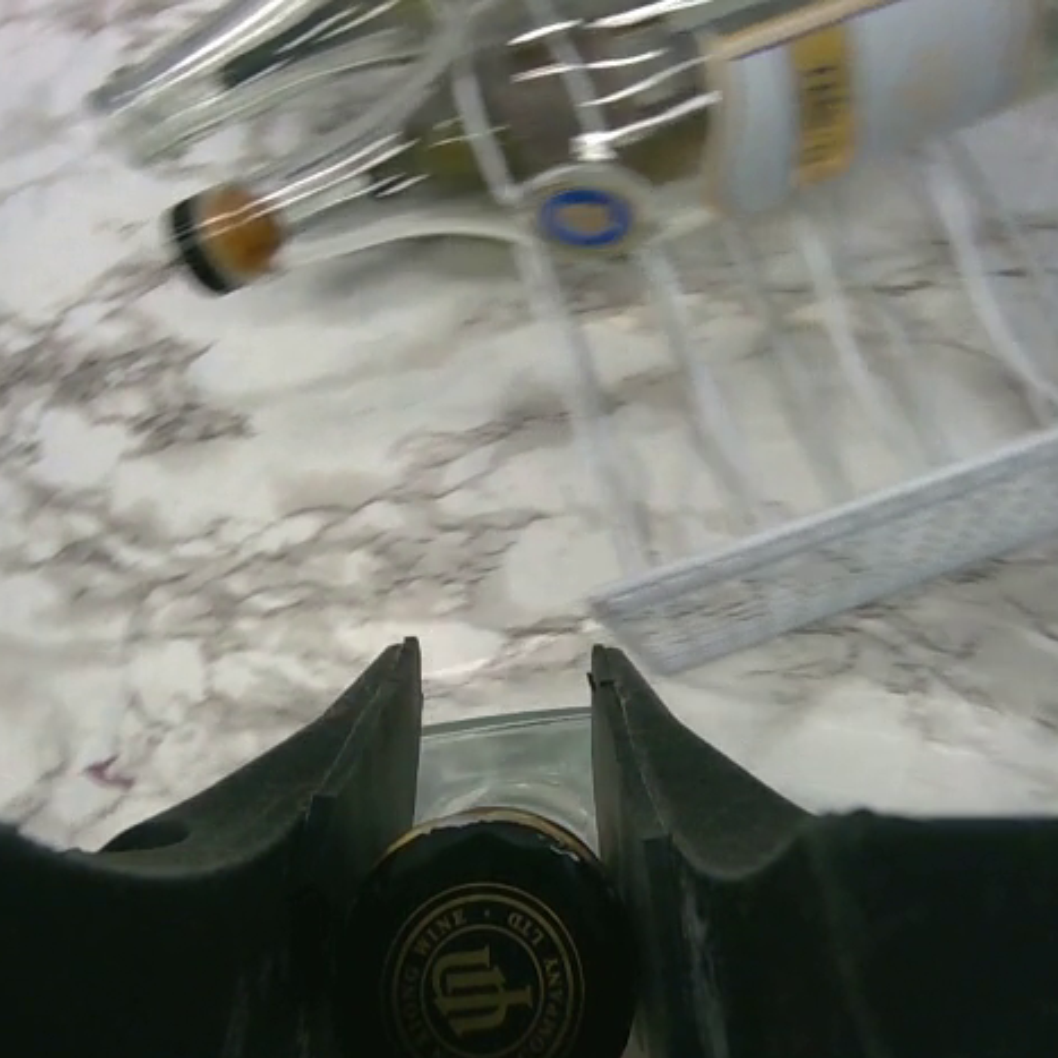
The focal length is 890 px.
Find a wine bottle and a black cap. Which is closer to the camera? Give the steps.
Wine bottle: pixel (755, 100), depth ≈ 21.3 cm
Black cap: pixel (483, 952), depth ≈ 8.6 cm
Comparison: 8.6 < 21.3
Closer to the camera: black cap
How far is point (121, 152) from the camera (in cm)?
48.6
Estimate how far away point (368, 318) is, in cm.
42.4
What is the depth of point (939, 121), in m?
0.230
